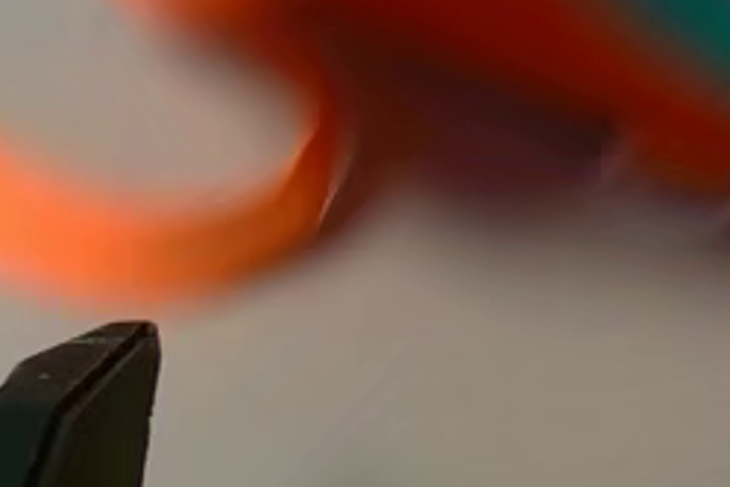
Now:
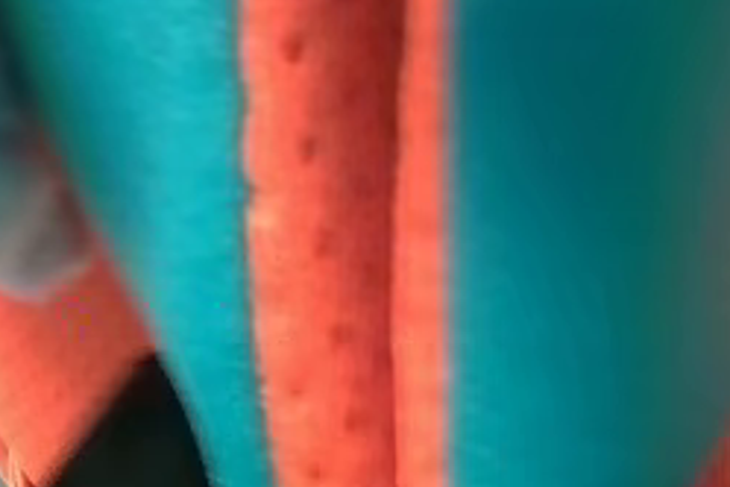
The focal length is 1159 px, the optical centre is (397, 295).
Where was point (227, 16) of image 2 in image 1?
out of view
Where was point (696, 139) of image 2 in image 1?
out of view
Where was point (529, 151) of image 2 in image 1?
out of view
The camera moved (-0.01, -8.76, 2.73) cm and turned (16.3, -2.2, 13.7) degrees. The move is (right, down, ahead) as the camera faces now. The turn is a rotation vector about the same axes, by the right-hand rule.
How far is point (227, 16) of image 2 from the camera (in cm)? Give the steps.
Same point in image 1: out of view, so can't triangulate
Depth ≈ 6.7 cm
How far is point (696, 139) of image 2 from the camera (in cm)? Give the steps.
Same point in image 1: out of view, so can't triangulate
Depth ≈ 6.9 cm
